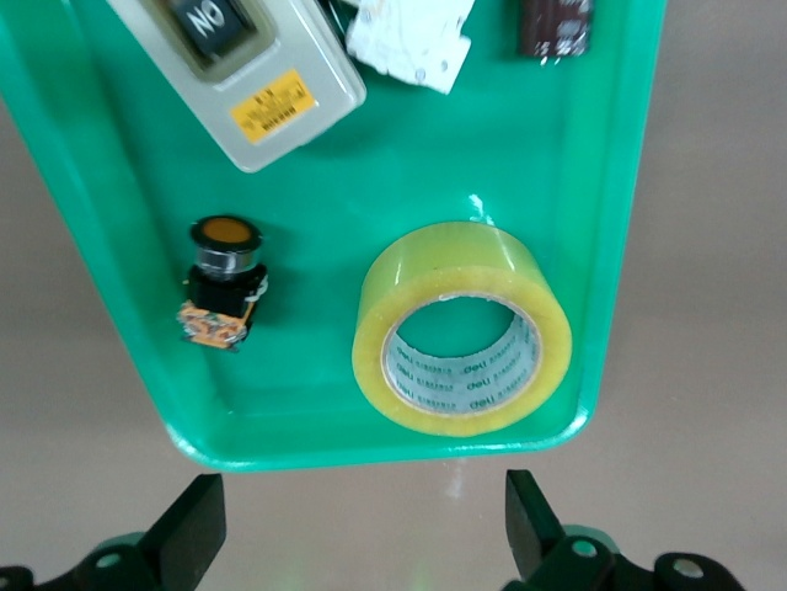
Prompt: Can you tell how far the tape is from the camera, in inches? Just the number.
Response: 10.8

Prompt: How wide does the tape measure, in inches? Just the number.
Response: 4.2

